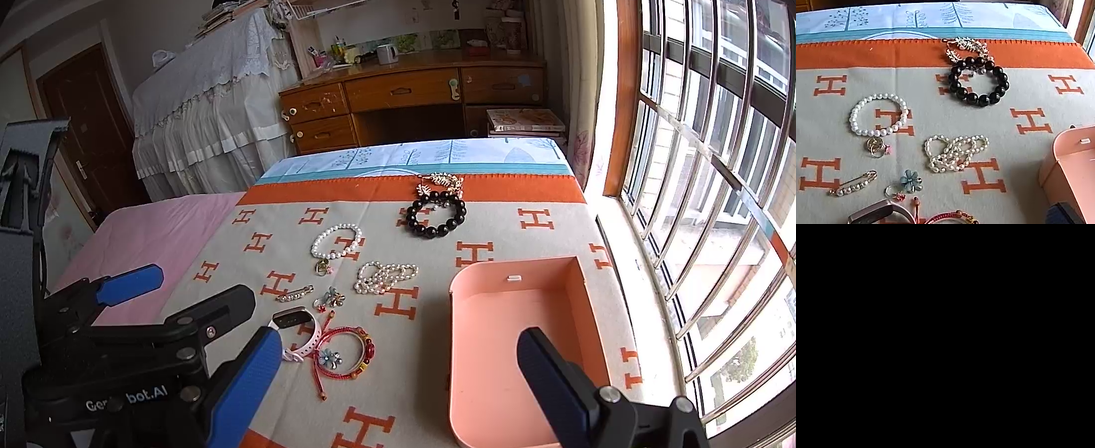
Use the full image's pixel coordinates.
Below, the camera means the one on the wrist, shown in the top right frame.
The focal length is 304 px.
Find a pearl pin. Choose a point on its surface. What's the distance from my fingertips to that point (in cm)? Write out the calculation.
Where the fingertips would meet: pixel (913, 197), depth ~ 13.1 cm
Pearl pin: pixel (854, 184), depth ~ 30.4 cm
Forward = object depth - fingertip depth = 30.4 - 13.1 = 17.3 cm
Right of the fingertips ~ -6.1 cm
Down from the fingertips ~ 3.3 cm
Straight-line distance = sqrt(forward**2 + right**2 + down**2) = sqrt(17.3**2 + (-6.1)**2 + 3.3**2) = 18.6 cm
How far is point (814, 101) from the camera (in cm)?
39.4
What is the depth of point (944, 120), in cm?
36.9
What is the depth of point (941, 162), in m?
0.321
